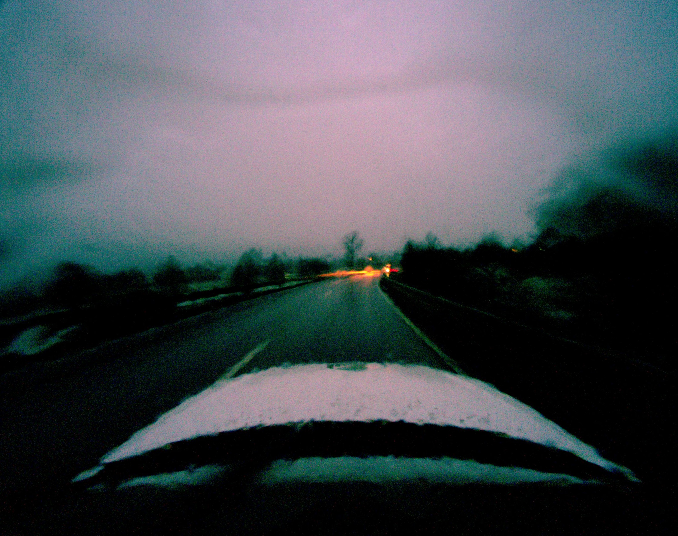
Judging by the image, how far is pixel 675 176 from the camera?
17.7ft

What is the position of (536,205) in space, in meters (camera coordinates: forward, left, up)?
(8.40, -6.38, 1.98)

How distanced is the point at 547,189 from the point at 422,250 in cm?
2031

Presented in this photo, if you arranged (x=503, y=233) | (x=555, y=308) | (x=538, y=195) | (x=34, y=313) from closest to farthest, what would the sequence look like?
(x=34, y=313), (x=538, y=195), (x=555, y=308), (x=503, y=233)

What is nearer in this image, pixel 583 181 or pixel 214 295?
pixel 583 181

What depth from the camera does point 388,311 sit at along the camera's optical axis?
20378 mm

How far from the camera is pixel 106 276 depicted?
31736 millimetres

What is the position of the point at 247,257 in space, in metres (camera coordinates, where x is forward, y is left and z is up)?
(78.56, 29.75, 2.69)

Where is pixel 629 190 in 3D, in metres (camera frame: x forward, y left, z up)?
(6.45, -7.25, 1.91)

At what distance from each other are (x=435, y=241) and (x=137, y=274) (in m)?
42.5

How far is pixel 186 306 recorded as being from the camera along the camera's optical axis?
32.7 ft

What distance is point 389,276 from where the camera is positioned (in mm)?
20463

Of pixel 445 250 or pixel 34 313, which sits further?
pixel 445 250

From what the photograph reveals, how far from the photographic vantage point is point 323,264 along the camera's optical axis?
206 feet

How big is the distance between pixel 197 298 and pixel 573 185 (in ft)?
42.0

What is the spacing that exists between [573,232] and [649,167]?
2578 millimetres

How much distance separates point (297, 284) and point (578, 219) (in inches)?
814

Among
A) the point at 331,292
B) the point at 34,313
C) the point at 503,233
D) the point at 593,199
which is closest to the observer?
the point at 34,313

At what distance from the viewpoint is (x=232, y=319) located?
761cm

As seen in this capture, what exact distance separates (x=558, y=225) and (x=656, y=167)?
7.31 ft

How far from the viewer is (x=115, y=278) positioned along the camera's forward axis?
31.9m

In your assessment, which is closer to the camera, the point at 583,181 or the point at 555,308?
the point at 583,181

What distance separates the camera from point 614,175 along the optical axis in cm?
656
